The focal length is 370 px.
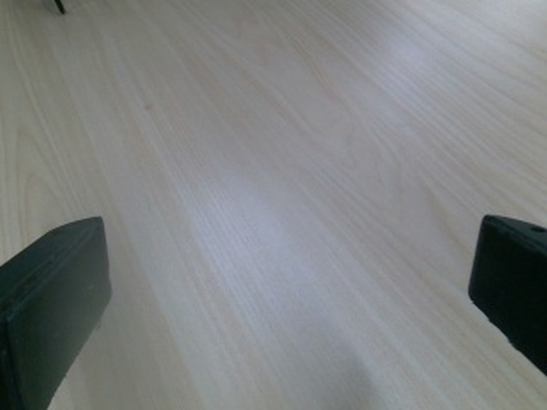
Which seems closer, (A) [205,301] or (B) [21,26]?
(A) [205,301]

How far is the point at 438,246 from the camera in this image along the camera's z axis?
0.184 m

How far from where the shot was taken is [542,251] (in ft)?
0.248

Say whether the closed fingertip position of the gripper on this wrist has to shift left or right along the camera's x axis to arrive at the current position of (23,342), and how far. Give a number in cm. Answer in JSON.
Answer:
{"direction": "left", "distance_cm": 4.3}

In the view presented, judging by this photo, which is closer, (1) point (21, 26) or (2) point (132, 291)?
(2) point (132, 291)

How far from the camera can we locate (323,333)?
161 millimetres

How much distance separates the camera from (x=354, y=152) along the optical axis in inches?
8.51

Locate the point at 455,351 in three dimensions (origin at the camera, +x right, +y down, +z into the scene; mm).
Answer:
(76, 61, 158)

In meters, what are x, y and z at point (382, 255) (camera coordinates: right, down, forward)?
(0.052, 0.024, 0.182)

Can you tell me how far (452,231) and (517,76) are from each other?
0.138 m

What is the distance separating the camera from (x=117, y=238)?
18.5cm

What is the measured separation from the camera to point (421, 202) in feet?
0.650

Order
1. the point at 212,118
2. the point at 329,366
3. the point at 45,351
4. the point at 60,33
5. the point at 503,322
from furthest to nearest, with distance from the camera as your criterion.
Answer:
the point at 60,33
the point at 212,118
the point at 329,366
the point at 503,322
the point at 45,351

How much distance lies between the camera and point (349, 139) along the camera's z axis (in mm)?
222

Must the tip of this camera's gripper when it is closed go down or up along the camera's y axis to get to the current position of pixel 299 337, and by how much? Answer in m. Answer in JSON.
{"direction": "down", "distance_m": 0.049}

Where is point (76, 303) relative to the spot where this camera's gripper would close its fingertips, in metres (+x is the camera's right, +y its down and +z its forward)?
(-0.044, 0.012, -0.038)

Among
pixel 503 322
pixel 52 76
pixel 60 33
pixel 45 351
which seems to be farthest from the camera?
pixel 60 33

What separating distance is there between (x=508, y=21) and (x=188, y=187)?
0.885ft

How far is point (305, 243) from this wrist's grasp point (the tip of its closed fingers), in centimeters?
7.4

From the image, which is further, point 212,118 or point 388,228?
point 212,118

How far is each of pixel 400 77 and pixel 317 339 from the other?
18.2 centimetres

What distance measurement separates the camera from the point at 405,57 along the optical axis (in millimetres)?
264

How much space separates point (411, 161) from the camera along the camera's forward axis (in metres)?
0.213

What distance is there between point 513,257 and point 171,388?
0.131m

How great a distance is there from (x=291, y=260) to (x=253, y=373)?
53 mm

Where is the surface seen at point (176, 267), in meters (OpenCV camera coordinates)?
(-0.047, 0.030, 0.177)

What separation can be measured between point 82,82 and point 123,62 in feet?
0.107
